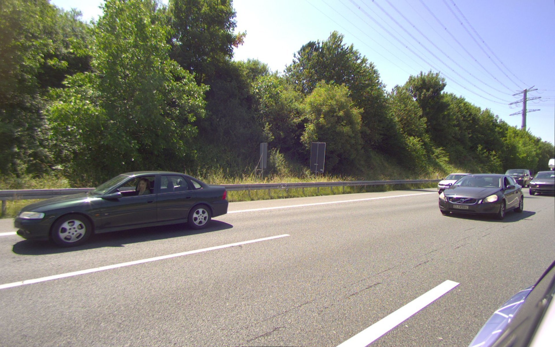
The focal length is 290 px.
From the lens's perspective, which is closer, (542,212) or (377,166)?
(542,212)

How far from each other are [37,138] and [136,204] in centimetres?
1080

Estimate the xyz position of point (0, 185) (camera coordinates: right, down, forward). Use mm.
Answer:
(-10050, 537, 10545)

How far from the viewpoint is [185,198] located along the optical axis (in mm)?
6851

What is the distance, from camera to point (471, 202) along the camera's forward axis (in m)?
9.19

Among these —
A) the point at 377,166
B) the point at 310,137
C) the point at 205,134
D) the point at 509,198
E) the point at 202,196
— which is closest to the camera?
the point at 202,196

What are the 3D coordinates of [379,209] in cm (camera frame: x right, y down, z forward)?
(409, 147, 1107)

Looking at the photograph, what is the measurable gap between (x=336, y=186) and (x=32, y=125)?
17.3 metres

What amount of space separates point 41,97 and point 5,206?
1036cm

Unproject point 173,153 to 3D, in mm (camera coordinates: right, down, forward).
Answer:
(-6091, -977, 17323)

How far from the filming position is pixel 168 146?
633 inches

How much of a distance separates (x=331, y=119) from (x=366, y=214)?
14588 mm

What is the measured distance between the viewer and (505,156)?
63177 millimetres

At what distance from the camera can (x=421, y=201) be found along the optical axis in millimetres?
14275

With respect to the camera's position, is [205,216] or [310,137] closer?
[205,216]

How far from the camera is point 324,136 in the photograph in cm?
2344

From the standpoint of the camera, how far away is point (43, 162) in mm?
12920

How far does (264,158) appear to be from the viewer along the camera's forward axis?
21.1 metres

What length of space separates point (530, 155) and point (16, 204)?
89.3m

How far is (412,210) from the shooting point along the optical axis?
36.1ft

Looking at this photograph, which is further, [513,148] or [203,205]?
[513,148]

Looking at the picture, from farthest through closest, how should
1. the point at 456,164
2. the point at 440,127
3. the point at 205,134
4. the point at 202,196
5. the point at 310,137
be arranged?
1. the point at 440,127
2. the point at 456,164
3. the point at 310,137
4. the point at 205,134
5. the point at 202,196

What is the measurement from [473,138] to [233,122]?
59288 millimetres
